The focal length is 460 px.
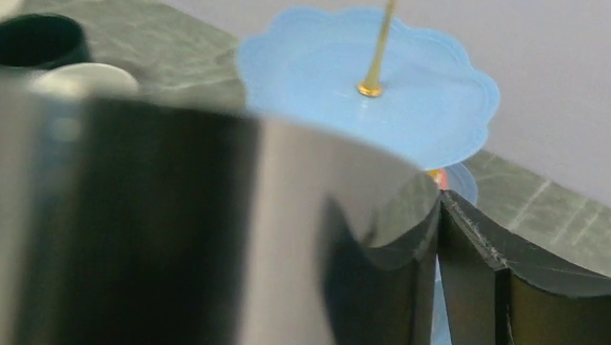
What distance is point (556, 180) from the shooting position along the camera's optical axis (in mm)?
505

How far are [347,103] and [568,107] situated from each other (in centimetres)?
31.1

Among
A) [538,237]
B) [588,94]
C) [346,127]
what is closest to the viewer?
[346,127]

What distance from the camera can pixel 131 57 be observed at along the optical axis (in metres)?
0.588

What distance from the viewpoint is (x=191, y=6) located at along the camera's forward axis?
2.123 feet

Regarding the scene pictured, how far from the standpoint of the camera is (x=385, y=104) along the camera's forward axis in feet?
0.877

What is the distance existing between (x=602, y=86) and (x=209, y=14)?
49.9cm

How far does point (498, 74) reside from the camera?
0.466 m

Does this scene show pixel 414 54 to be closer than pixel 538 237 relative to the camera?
Yes

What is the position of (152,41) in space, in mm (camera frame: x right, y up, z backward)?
(-196, 170, -611)

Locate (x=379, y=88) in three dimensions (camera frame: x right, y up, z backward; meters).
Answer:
(0.045, 0.051, -0.272)

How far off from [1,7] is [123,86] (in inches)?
12.16

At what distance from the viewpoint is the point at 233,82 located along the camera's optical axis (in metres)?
0.572

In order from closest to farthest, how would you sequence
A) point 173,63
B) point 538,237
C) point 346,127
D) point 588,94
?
1. point 346,127
2. point 588,94
3. point 538,237
4. point 173,63

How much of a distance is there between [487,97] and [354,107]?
0.268 ft

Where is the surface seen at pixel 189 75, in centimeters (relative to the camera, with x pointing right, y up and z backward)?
(-14.0, 12.0, -57.5)

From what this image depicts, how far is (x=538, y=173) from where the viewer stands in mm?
512

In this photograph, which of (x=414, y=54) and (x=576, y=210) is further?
(x=576, y=210)

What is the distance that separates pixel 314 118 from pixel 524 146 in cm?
35.2

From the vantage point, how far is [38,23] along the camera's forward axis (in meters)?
0.492

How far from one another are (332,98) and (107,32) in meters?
0.463

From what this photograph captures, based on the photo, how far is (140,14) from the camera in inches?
25.48

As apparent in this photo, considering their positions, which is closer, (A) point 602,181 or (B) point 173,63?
(A) point 602,181
